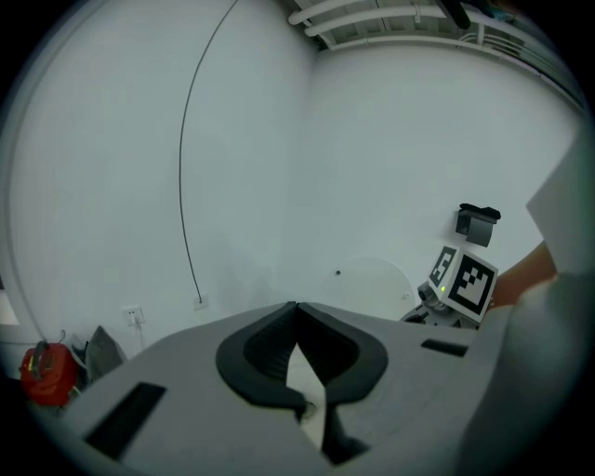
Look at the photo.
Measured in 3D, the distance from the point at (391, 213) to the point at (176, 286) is 113 cm.
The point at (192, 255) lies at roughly 56 cm from the camera.
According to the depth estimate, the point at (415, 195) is 59 cm from the camera.
